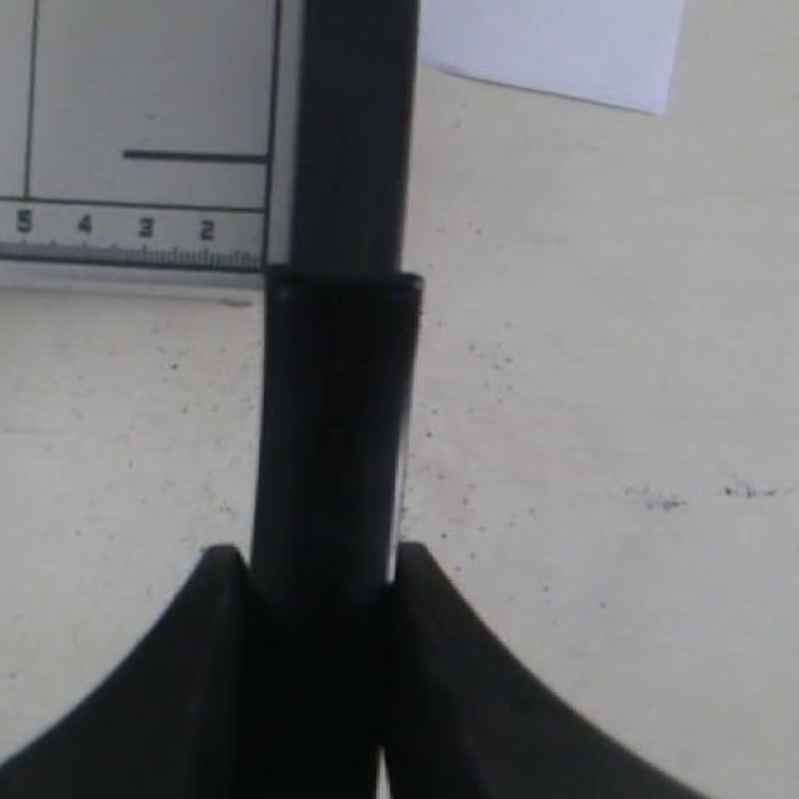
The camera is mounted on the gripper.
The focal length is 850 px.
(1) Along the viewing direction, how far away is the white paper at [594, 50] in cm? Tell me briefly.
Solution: 15.9 centimetres.
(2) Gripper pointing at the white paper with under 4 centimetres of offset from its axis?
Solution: No
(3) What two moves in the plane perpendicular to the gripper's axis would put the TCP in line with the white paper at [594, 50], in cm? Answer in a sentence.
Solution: The gripper should go 5.3 centimetres right and 7.3 centimetres up.
